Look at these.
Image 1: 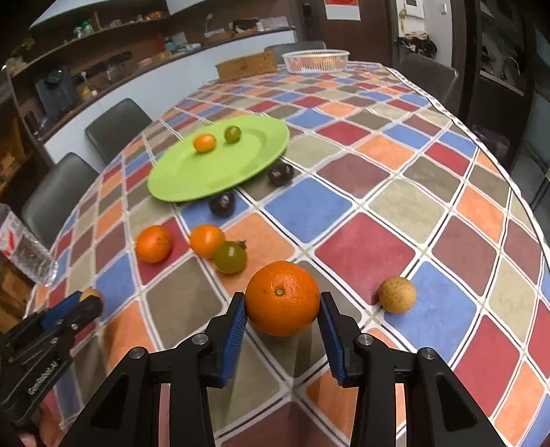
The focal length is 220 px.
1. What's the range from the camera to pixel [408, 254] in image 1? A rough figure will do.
16cm.
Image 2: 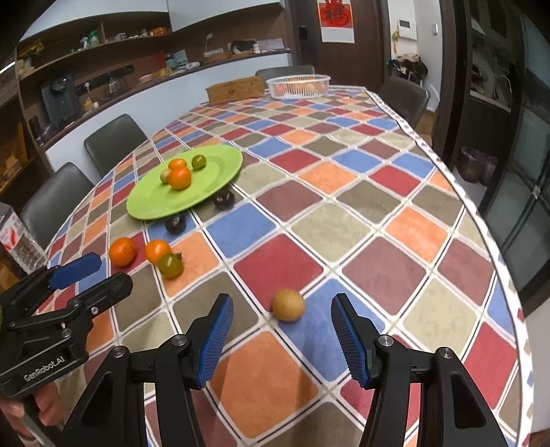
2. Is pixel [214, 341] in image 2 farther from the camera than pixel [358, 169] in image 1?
No.
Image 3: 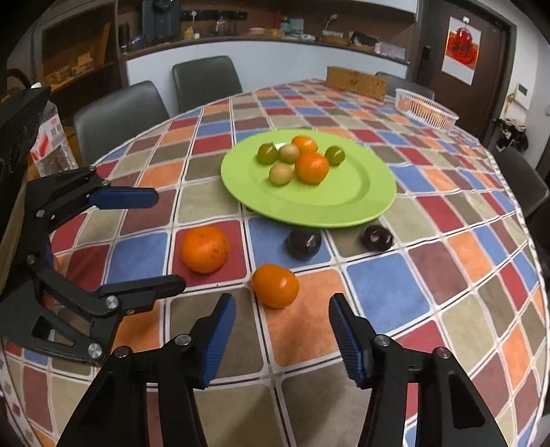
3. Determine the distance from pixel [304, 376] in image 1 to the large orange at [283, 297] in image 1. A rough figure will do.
7cm.
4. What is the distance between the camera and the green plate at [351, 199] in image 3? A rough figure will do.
23cm.
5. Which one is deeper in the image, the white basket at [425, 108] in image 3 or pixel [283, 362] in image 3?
The white basket at [425, 108] in image 3.
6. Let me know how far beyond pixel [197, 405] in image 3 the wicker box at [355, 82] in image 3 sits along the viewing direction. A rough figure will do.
60cm.
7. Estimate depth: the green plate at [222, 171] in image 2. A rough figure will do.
34cm.
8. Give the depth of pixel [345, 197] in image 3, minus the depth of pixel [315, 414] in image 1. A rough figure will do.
14cm.
